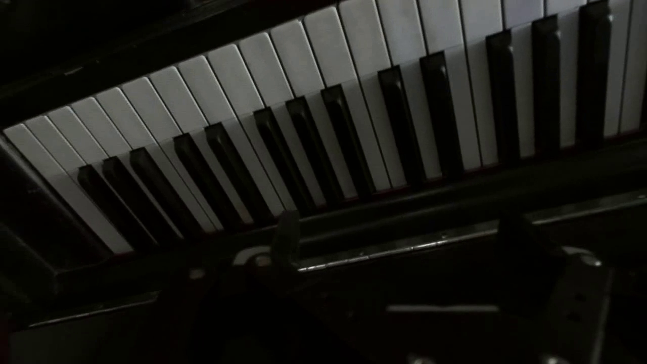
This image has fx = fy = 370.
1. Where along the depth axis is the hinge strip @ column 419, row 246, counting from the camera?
It's 10.4 inches away.
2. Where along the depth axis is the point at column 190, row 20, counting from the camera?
It's 10.1 inches away.
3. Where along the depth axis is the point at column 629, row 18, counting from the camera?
It's 8.7 inches away.
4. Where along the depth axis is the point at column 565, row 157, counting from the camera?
It's 10.3 inches away.
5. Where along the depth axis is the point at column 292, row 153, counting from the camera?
It's 11.4 inches away.
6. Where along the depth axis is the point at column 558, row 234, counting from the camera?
It's 9.5 inches away.
